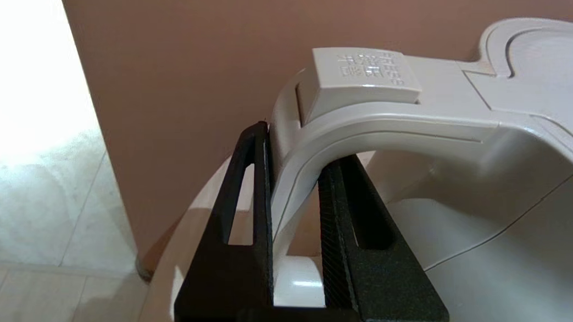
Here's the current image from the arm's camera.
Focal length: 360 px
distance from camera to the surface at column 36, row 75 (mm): 1299
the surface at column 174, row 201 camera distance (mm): 676
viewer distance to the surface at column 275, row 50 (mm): 433
